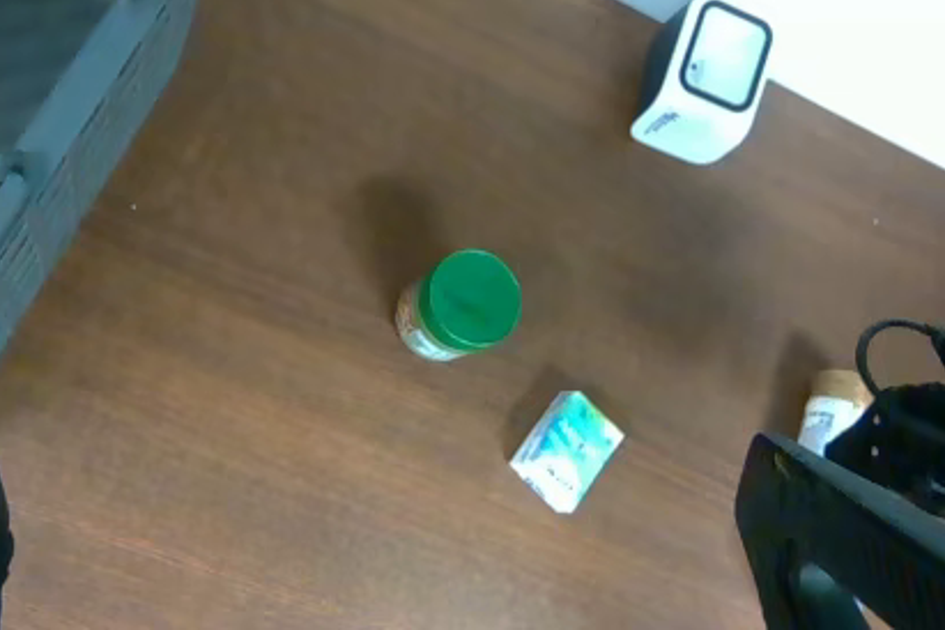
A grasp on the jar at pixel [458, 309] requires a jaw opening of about 6.4 cm.
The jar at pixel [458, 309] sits 50.0 cm from the camera.
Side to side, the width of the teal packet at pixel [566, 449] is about 5.4 cm.
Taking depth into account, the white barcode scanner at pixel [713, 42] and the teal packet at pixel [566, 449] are 36.8 cm apart.
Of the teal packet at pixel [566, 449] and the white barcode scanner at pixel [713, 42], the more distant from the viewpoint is the white barcode scanner.
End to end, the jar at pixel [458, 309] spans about 9.5 cm.
